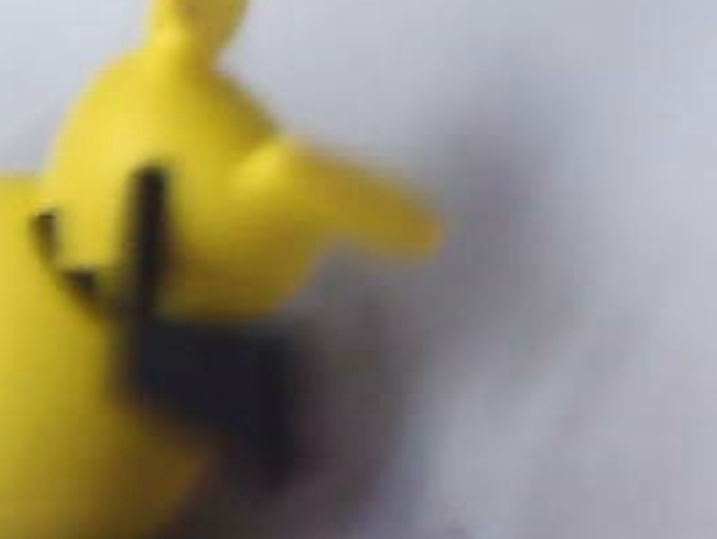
### If you measured straight from the small bright yellow plastic doll near (95, 351) to point (246, 171) with a ruler, what would you get?
18 millimetres

### In the actual world, point (435, 9) is how far from point (76, 128)?
1: 77 millimetres
2: 125 millimetres
3: 29 millimetres
4: 48 millimetres
4: 48 millimetres

### camera to the small bright yellow plastic doll near (95, 351) distance pls
1: 91 millimetres
2: 32 millimetres
3: 54 millimetres
4: 152 millimetres
1: 91 millimetres

### Is it point (645, 198) or point (101, 400) that's farther from the camera?
1: point (645, 198)
2: point (101, 400)
1: point (645, 198)

### Which is nearer to us in this shot, point (76, 128) or point (526, 340)?
1: point (526, 340)
2: point (76, 128)
2: point (76, 128)

### Can you tell how far point (618, 365) is from the camera?
1: 70 millimetres
2: 115 millimetres
2: 115 millimetres

### Assess if point (435, 9) is at a larger distance from the camera than point (246, 171).
1: No
2: Yes
2: Yes

